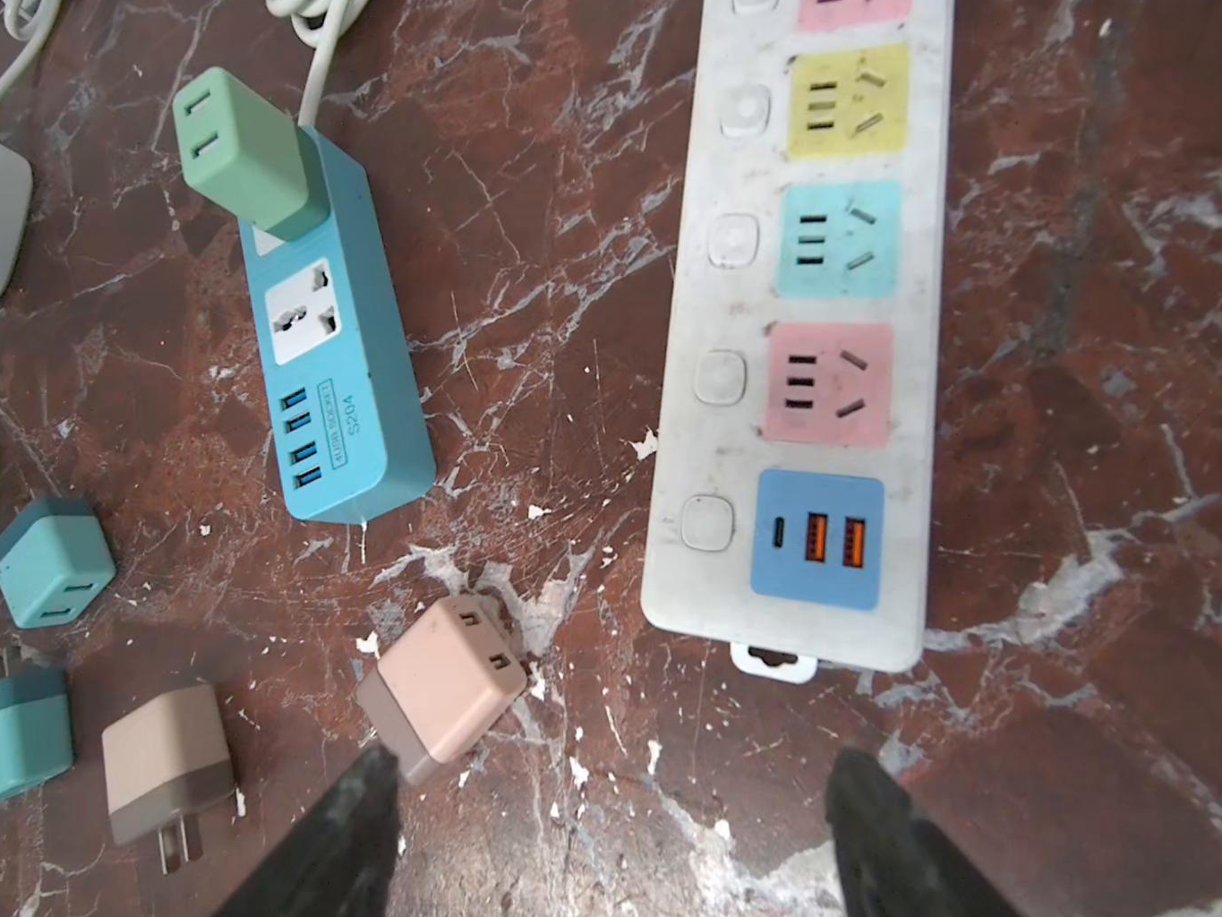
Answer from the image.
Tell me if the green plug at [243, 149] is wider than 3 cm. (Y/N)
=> Y
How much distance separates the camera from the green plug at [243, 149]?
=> From where the picture was taken, the green plug at [243, 149] is about 21.3 cm away.
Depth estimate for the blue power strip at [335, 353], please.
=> In camera coordinates, the blue power strip at [335, 353] has a depth of 24.0 cm.
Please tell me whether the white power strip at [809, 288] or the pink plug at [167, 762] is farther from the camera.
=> Out of the white power strip at [809, 288] and the pink plug at [167, 762], the one further from the camera is the pink plug.
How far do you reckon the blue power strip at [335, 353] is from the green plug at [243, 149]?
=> Measured in 3D, the distance from the blue power strip at [335, 353] to the green plug at [243, 149] is 7.3 cm.
